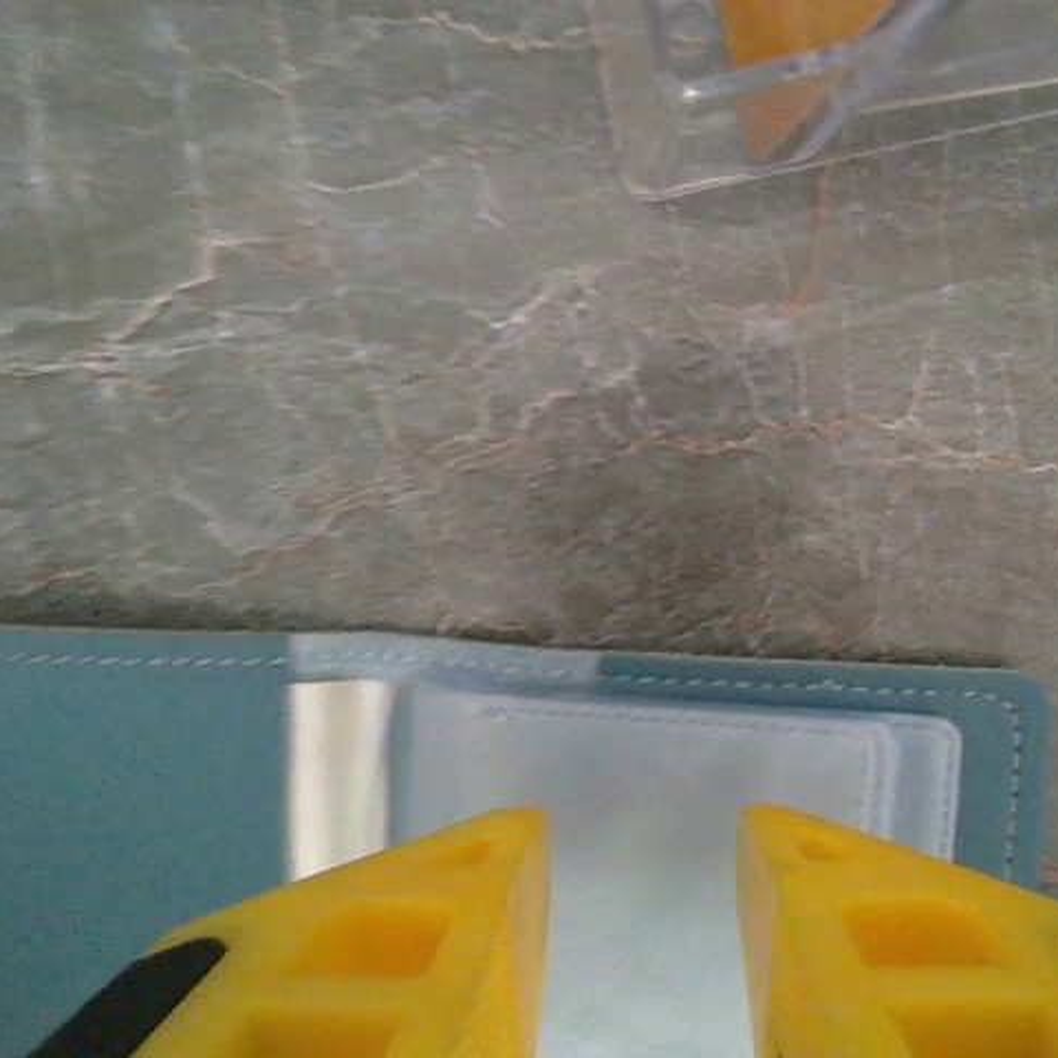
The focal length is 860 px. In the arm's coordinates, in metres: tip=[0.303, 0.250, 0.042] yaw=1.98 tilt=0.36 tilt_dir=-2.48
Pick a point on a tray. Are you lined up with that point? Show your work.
Tray: pixel (873, 89)
Going straight down, the gripper lands at: (659, 761)
Error right in the image ≈ 0.027 m
Error up in the image ≈ 0.087 m
Image right, in the arm's axes = (cos(yaw), sin(yaw)) = (cos(1.98), sin(1.98)) = (-0.398, 0.917)
Image up, in the arm's axes = (-sin(yaw), cos(yaw)) = (-0.917, -0.398)
Move = error right × image right + error up × image up = 0.027 × (-0.398, 0.917) + 0.087 × (-0.917, -0.398) = (-0.091, -0.010) m
Target = tip + move = (0.303, 0.250) + (-0.091, -0.010) = (0.212, 0.240) m
Length of the move = √((-0.091)² + (-0.010)²) = 0.092 m
Lined up (within 0.02 m)? 0.092 ≥ 0.02, so no
